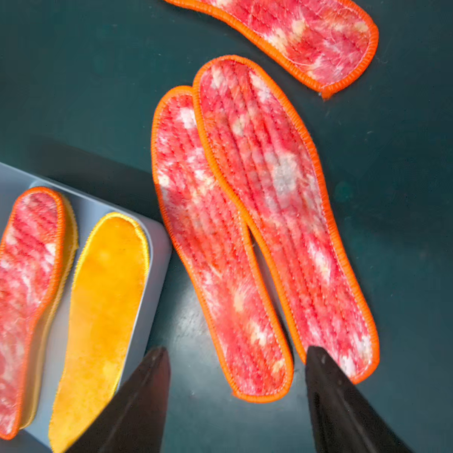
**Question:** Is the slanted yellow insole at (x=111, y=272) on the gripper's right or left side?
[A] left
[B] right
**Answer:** [A]

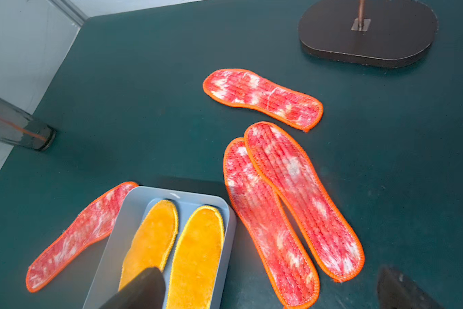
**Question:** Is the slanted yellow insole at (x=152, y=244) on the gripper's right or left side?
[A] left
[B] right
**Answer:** [A]

